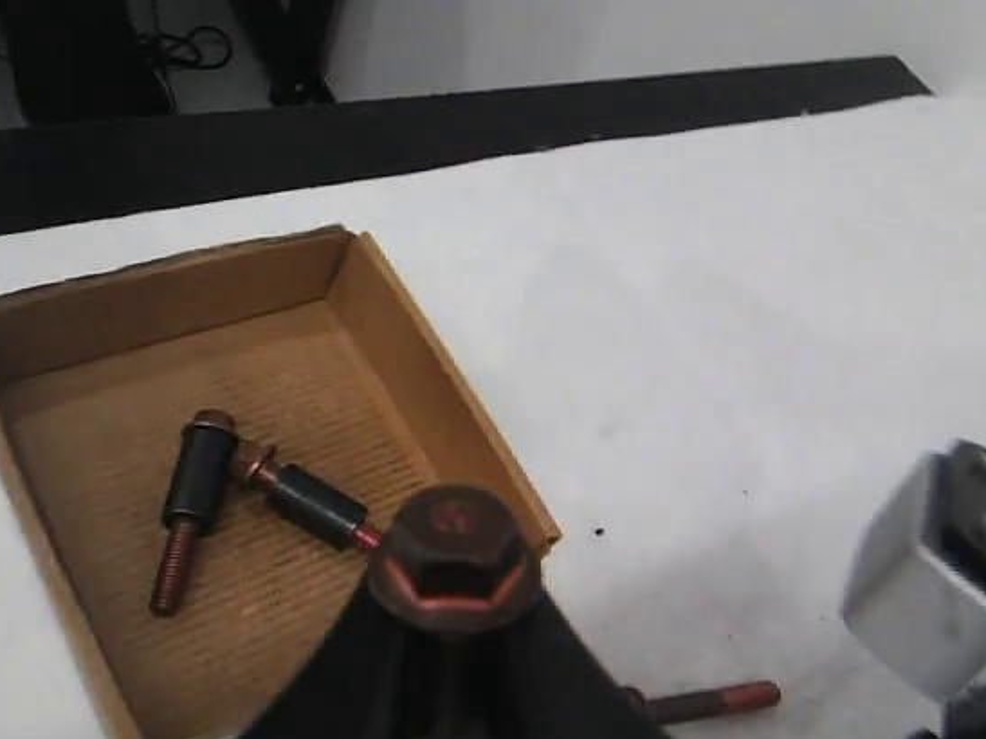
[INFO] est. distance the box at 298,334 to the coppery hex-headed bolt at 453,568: 0.291 m
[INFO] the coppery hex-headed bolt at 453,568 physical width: 0.017 m
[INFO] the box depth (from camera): 0.376 m
